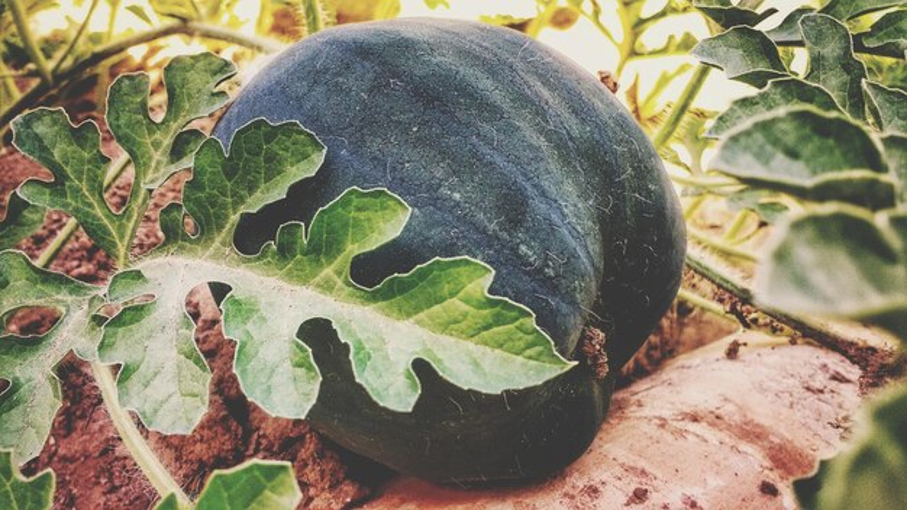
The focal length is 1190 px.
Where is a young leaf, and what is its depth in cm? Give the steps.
Pixel: (304, 294)
Opposite edges: (118, 277), (570, 364)
Apparent size = √((570 − 118)² + (364 − 277)²) = 460 px
True size ≈ 19.5 cm
Depth = focal length × true size ÷ apparent size = 1190 × 19.5 ÷ 460 = 50.4 cm
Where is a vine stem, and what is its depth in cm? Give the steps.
Pixel: (764, 309)
Opposite edges: (687, 258), (848, 352)
Apparent size = √((848 − 687)² + (352 − 258)²) = 186 px
True size ≈ 11.3 cm
Depth = focal length × true size ÷ apparent size = 1190 × 11.3 ÷ 186 = 72.3 cm
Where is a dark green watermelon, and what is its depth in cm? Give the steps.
Pixel: (484, 202)
Opposite edges: (393, 23), (575, 454)
Apparent size = √((575 − 393)² + (454 − 23)²) = 468 px
True size ≈ 22.1 cm
Depth = focal length × true size ÷ apparent size = 1190 × 22.1 ÷ 468 = 56.2 cm
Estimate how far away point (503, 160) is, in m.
0.542
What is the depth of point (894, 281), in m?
0.361
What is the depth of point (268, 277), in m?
0.529
